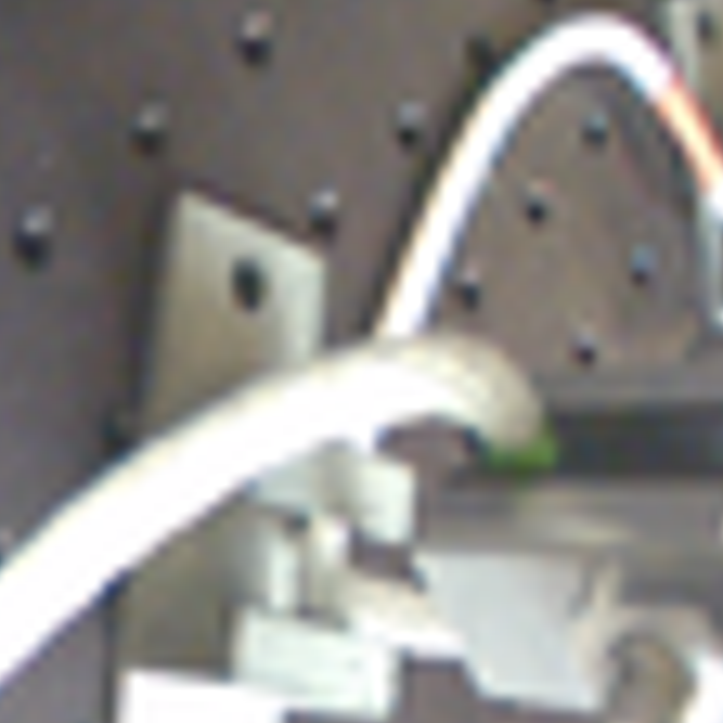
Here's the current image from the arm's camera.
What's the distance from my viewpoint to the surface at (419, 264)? Around 0.238 metres.
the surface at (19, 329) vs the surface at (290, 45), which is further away The surface at (290, 45).
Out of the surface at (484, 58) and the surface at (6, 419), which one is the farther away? The surface at (484, 58).
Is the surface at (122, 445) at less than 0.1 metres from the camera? No.
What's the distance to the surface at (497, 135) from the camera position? Around 0.253 metres.
